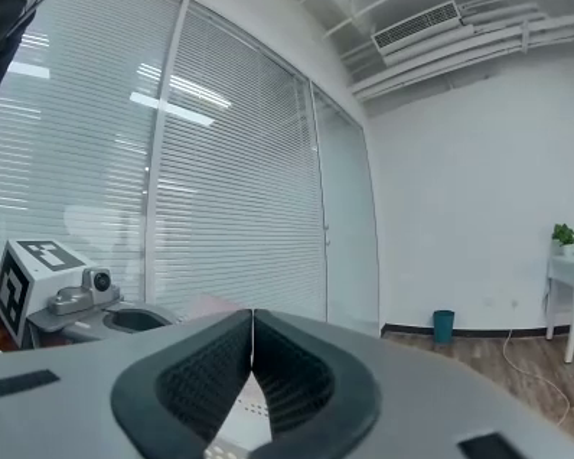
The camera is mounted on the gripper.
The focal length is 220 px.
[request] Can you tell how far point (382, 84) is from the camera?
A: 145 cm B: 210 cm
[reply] B
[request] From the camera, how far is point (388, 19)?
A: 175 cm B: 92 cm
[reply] A
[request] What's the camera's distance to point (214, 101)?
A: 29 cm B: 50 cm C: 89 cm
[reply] C
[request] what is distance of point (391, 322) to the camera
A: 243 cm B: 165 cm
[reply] A
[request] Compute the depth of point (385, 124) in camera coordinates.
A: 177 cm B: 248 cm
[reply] B
